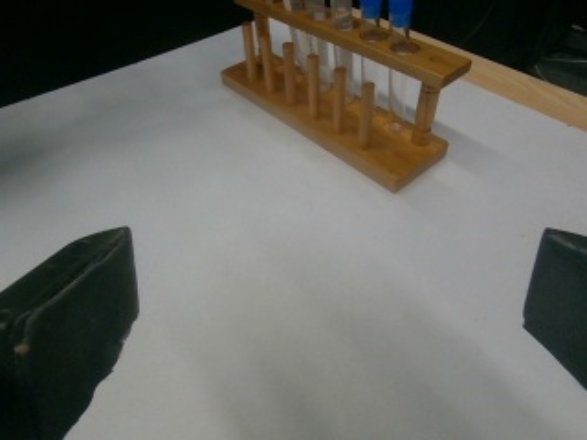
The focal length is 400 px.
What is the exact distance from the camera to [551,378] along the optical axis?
0.702 ft

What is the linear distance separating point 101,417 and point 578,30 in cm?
233.4

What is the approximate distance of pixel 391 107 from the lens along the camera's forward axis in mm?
334

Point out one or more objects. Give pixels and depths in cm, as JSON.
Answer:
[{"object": "rack", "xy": [342, 101], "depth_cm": 32.1}]

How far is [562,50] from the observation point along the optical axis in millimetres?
1703

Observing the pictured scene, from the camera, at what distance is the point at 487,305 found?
24.5 cm

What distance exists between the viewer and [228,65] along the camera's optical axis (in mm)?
463

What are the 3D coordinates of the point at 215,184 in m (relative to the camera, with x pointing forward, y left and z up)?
(0.328, 0.064, 0.030)

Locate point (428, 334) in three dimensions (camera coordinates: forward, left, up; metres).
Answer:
(0.234, -0.079, -0.067)

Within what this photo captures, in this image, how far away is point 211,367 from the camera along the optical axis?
8.85 inches

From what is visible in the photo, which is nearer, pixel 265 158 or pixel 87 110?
pixel 265 158

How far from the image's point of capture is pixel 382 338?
233 mm

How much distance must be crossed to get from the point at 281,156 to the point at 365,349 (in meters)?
0.18

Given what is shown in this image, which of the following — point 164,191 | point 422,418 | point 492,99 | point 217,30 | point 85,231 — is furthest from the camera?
point 217,30

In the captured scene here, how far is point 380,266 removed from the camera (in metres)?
0.27

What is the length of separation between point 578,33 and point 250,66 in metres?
2.03

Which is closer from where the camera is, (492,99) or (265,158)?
(265,158)
